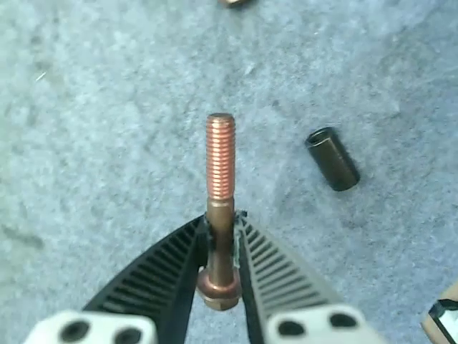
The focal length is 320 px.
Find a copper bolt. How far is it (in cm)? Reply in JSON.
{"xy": [218, 286], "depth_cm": 12.6}
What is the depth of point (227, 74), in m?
0.171
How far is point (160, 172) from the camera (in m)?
0.198
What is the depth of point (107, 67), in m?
0.172
